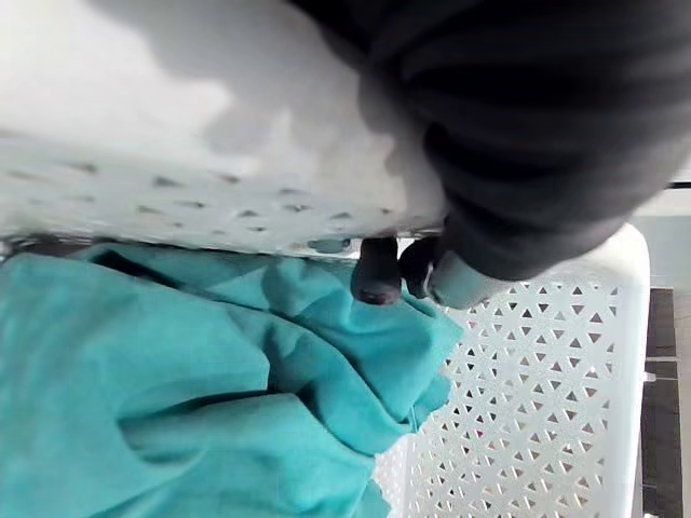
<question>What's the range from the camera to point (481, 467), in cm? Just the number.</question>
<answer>21.2</answer>
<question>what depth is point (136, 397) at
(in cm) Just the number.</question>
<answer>11.4</answer>
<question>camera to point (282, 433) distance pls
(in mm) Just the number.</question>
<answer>124</answer>
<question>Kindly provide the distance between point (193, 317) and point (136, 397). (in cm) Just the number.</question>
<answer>3.3</answer>
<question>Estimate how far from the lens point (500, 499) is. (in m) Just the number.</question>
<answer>0.204</answer>
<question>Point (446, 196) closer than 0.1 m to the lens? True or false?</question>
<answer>true</answer>
